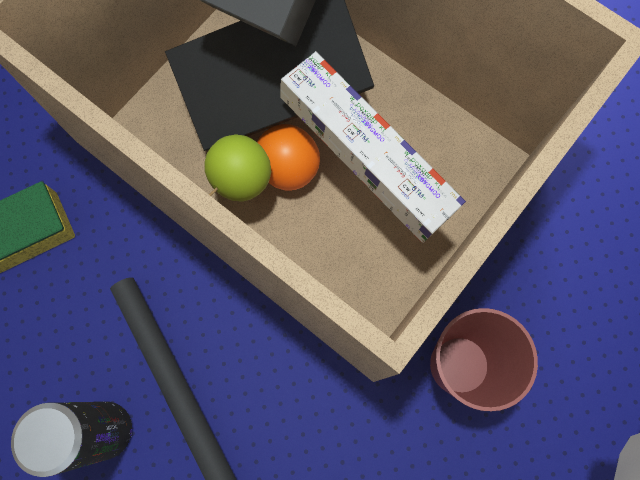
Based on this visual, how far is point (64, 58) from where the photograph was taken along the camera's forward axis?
0.548 m

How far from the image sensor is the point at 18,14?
475mm

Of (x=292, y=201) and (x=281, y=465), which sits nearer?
(x=281, y=465)

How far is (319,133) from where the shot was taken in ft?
1.795

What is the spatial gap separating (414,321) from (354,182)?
27.7 cm

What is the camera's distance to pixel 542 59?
51.9 centimetres

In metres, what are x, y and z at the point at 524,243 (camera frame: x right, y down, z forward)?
(0.208, 0.004, 0.633)

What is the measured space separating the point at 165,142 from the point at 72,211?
11.9cm

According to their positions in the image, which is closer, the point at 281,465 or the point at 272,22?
the point at 272,22

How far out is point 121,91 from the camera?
25.60 inches

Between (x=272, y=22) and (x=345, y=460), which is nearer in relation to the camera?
(x=272, y=22)

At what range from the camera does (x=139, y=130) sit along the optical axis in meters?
0.664

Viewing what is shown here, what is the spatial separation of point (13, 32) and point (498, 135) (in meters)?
0.464

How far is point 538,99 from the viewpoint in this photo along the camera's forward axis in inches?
22.30

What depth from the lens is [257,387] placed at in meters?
0.601

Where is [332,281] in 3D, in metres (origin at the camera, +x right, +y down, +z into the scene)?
(0.012, 0.041, 0.623)

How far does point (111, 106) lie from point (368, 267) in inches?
12.45
